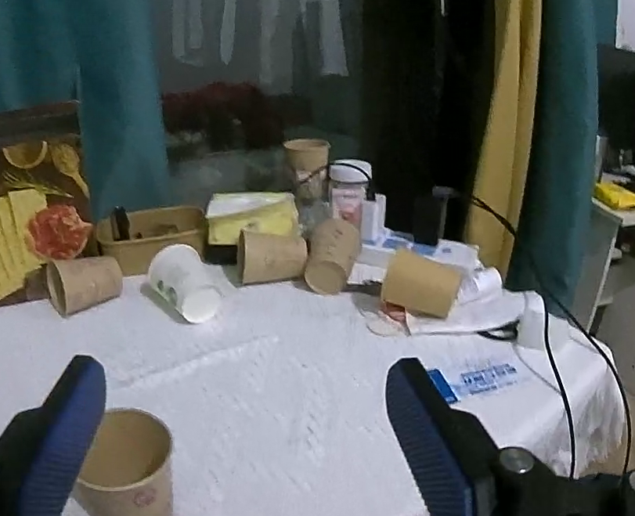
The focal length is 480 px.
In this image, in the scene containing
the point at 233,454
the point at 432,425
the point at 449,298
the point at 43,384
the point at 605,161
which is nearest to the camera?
the point at 432,425

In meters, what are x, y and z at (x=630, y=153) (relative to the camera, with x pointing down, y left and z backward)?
(-0.331, -1.094, -1.369)

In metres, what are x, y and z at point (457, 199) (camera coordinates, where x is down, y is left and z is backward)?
(-0.138, -0.344, -1.131)

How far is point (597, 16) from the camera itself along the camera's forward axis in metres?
1.161

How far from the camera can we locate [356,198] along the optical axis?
739 millimetres

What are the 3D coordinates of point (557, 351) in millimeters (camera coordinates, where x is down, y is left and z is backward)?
(106, -275, -488)

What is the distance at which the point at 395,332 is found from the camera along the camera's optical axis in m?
0.535

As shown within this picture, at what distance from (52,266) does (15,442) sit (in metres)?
0.551

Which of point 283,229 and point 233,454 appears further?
point 283,229

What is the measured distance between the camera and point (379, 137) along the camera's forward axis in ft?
4.405

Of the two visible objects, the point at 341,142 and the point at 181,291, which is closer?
the point at 181,291

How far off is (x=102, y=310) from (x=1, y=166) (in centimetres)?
22.5

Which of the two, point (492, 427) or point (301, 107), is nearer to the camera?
point (492, 427)

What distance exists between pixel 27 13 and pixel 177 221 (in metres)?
0.403

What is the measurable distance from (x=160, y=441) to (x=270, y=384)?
0.176 metres

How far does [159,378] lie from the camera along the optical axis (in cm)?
45.2

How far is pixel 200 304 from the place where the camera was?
0.540 m

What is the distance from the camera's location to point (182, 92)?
1.094 metres

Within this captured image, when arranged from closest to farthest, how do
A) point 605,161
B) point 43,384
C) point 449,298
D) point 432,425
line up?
point 432,425 → point 43,384 → point 449,298 → point 605,161

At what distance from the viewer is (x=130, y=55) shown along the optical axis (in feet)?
1.908

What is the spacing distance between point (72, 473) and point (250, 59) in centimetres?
132.1

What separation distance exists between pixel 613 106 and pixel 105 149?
4.681 feet

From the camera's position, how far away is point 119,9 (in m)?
0.543
